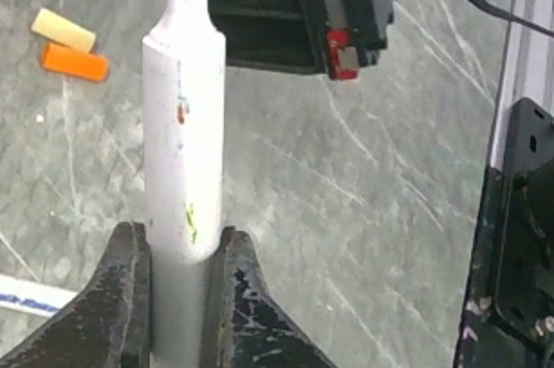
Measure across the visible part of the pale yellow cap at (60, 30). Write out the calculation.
Physical size ≈ 3.1 cm
Edge pixels: (35, 18), (93, 47)
Size in the image = √((93 - 35)² + (47 - 18)²) = 65 px
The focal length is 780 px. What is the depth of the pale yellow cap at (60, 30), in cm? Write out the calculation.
Depth = focal length × physical size / size in the image = 780 × 3.1 / 65 = 37.2 cm
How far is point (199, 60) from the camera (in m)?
0.111
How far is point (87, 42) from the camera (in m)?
0.387
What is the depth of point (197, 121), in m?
0.114
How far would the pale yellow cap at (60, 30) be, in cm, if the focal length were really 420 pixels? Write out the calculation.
Depth = focal length × physical size / size in the image = 420 × 3.1 / 65 = 20.0 cm
